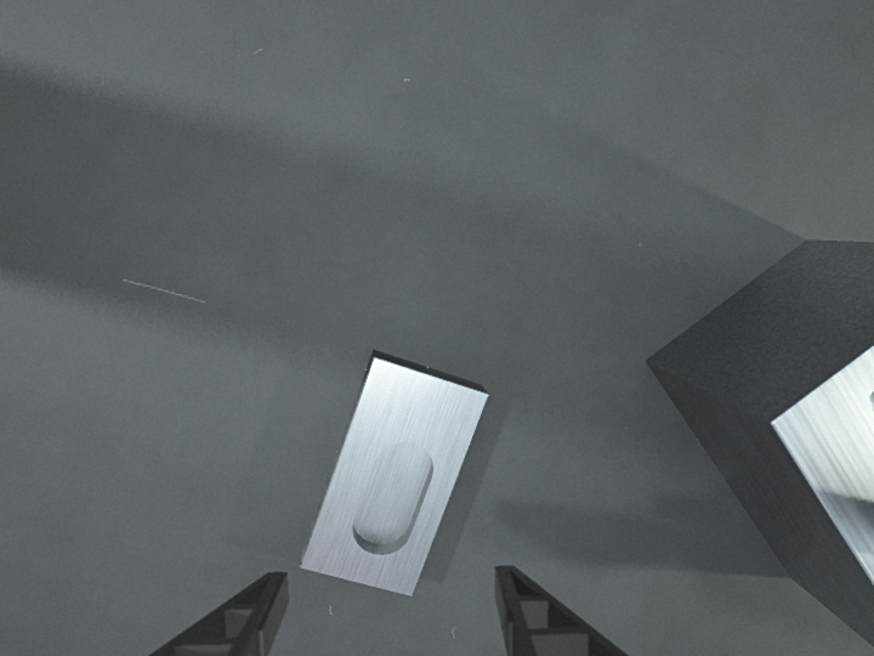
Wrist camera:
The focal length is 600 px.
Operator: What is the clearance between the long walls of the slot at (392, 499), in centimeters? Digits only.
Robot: 2
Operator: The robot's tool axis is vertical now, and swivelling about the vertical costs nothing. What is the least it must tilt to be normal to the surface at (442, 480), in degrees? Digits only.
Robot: 0
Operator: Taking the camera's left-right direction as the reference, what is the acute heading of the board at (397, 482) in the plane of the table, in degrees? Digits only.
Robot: 70
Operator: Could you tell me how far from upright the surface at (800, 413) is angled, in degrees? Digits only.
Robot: 89
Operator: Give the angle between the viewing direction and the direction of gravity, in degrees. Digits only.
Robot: 12
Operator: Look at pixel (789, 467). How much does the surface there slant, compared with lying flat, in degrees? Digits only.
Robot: 90
